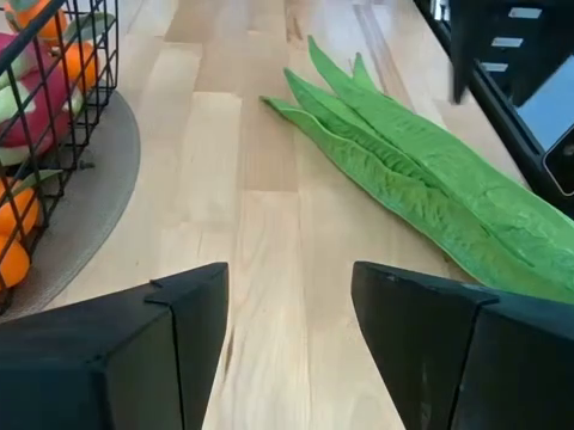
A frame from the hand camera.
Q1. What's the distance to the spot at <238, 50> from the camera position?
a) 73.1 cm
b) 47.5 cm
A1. b

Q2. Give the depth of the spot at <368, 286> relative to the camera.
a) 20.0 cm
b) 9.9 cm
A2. b

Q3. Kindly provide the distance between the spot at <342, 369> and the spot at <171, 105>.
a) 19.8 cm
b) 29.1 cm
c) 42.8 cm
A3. b

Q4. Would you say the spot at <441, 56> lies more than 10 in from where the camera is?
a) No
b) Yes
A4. b

